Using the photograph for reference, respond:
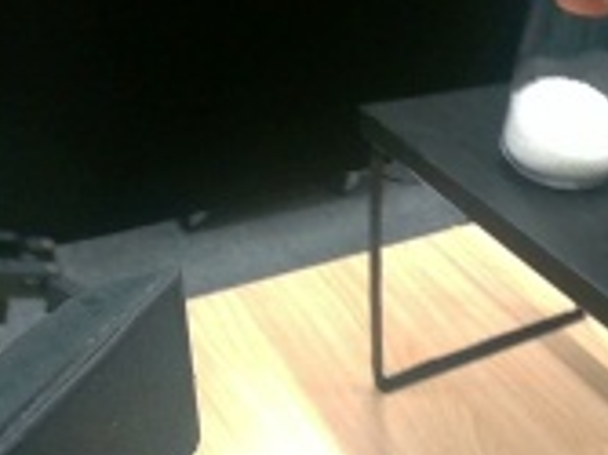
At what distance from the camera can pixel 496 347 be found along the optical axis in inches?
24.96

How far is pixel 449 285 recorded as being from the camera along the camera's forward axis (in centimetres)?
72.6

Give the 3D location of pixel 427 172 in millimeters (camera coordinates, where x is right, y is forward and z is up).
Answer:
(66, 419, 29)

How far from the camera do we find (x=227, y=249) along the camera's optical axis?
6.215 ft

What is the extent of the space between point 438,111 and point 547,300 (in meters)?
0.293

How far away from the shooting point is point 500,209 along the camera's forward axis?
14.57 inches

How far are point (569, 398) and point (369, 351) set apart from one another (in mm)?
167

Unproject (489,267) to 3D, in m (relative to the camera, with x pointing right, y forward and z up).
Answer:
(0.180, 0.753, -0.039)

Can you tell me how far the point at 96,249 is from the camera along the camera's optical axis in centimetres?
188.7

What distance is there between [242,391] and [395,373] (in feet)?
0.382

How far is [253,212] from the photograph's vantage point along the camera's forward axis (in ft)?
6.691

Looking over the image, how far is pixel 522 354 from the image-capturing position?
2.073 feet

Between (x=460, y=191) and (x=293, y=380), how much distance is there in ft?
0.937

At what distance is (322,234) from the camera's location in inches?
77.00

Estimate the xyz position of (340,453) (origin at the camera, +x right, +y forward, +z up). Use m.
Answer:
(0.026, 0.555, -0.157)

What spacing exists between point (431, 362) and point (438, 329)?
55 mm

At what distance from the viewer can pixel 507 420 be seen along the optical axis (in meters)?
0.568
